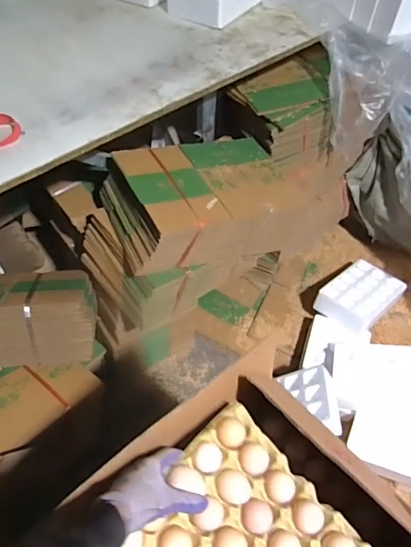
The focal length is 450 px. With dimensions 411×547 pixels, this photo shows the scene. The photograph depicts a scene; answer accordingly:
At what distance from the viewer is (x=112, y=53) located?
1.185 m

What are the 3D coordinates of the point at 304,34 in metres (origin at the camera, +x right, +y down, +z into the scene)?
(0.264, -0.649, 1.295)

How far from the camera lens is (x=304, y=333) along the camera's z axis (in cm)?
162.8

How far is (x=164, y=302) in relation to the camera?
3.875 feet

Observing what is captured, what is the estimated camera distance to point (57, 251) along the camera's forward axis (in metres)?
1.703

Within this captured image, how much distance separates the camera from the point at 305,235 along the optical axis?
5.525 feet

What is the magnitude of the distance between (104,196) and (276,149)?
519mm

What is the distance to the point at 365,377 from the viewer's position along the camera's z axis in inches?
57.19

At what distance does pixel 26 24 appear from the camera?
1.308 m

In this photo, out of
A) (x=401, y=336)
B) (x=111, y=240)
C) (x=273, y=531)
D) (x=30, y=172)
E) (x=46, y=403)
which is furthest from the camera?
(x=401, y=336)

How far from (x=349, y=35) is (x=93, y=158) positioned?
0.813 metres

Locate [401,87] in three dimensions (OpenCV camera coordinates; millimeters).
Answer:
(531, -502, 1301)

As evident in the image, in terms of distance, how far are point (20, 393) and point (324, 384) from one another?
800mm

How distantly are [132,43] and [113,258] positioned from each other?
0.567 m

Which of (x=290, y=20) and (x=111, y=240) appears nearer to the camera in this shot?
(x=111, y=240)

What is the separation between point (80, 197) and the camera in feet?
4.316

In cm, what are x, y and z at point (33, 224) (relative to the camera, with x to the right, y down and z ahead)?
(-69.0, -18.6, 177.6)

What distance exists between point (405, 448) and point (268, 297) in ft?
2.215

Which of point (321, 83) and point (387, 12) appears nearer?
point (387, 12)

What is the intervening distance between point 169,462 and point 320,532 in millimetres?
218

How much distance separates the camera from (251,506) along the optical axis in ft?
1.901

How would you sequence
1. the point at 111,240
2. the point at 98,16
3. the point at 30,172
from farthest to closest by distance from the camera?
the point at 98,16 → the point at 111,240 → the point at 30,172

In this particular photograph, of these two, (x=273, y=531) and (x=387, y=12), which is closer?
(x=273, y=531)
